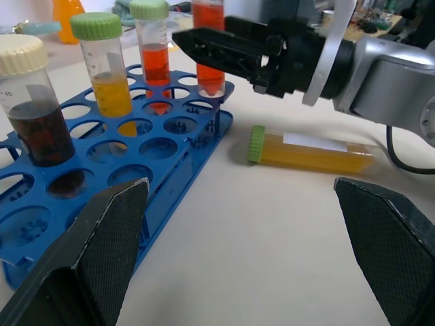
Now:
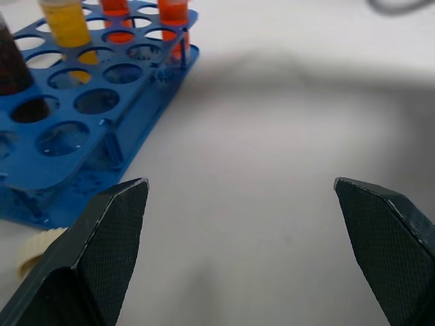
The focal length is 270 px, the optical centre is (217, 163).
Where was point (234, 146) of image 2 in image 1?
[265, 227]
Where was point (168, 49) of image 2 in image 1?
[203, 122]
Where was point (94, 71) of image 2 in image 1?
[131, 144]
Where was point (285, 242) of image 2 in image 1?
out of view
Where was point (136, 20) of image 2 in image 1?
[175, 91]
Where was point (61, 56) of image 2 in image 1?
[103, 126]
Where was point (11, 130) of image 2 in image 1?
[46, 205]
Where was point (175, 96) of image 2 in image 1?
[207, 166]
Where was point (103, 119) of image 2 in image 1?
hidden
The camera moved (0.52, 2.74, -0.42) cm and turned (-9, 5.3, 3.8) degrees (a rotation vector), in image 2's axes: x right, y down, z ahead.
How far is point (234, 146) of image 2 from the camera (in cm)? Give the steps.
In image 1: (265, 227)
Lens distortion: small
Corrected for the turn = (265, 227) rotated by (9, -5.3, -3.8) degrees = (241, 181)
Parallax in y = 181 - 146 = 35 px
Pixels from centre = 181 - 163 = 18 px
Depth = (focal length * move down - pixels from centre * move ahead) / parallax = (270 * 2.74 - 18 * (-0.42)) / 35 = (739.8 - (-7.56)) / 35 = 747.36 / 35 = 21.4 cm
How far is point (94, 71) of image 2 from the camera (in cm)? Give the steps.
In image 1: (131, 144)
Lens distortion: small
Corrected for the turn = (131, 144) rotated by (9, -5.3, -3.8) degrees = (98, 106)
Parallax in y = 106 - 71 = 35 px
Pixels from centre = 106 - 163 = -57 px
Depth = (focal length * move down - pixels from centre * move ahead) / parallax = (270 * 2.74 - (-57) * (-0.42)) / 35 = (739.8 - 23.94) / 35 = 715.86 / 35 = 20.5 cm
